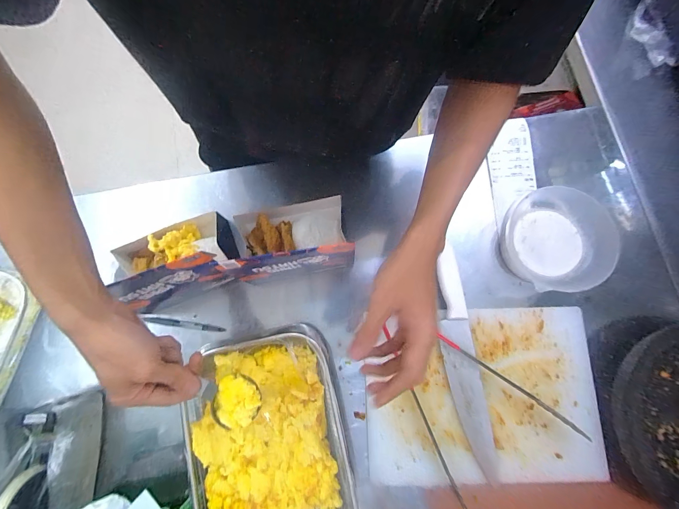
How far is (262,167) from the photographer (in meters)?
0.55

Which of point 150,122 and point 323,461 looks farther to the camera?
point 150,122

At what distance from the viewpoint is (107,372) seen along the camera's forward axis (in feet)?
0.90

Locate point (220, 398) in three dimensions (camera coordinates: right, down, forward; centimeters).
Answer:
(-13.6, 16.5, 34.4)

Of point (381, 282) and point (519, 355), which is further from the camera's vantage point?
point (519, 355)

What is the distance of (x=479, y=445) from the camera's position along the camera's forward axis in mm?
452

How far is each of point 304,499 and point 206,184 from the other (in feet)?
1.74

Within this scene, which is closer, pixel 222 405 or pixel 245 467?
pixel 222 405

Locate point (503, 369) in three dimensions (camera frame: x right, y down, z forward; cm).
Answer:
(25.5, 18.0, 46.7)

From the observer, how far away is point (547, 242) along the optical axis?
19.14 inches

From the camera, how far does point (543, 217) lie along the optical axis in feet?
1.61

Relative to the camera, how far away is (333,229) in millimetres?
482

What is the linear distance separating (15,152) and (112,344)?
0.592 feet

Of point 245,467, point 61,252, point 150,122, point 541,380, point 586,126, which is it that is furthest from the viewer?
point 586,126

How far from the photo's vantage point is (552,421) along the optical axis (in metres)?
0.46

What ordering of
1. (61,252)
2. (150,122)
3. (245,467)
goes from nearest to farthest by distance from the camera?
(61,252) < (245,467) < (150,122)

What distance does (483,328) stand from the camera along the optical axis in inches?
19.13

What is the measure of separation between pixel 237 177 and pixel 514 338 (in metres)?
0.55

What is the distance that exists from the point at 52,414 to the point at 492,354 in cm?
64.3

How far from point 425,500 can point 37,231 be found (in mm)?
617

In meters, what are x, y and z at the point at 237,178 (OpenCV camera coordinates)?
(-0.188, -0.139, 0.551)

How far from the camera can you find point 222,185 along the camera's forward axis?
1.809 feet

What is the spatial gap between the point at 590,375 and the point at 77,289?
0.69 meters
